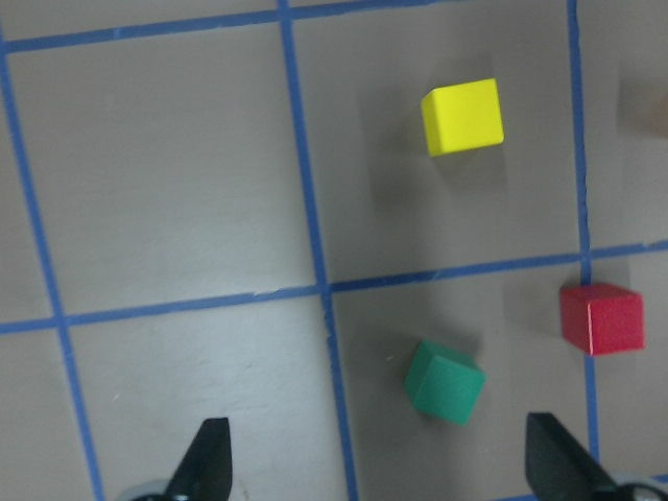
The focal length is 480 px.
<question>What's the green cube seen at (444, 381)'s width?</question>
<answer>6.5 centimeters.</answer>
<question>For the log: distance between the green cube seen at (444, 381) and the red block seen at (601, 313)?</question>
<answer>15.4 centimeters.</answer>
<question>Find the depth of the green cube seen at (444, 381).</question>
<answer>44.1 centimeters.</answer>
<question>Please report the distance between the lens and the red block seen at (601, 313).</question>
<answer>43.3 centimeters.</answer>
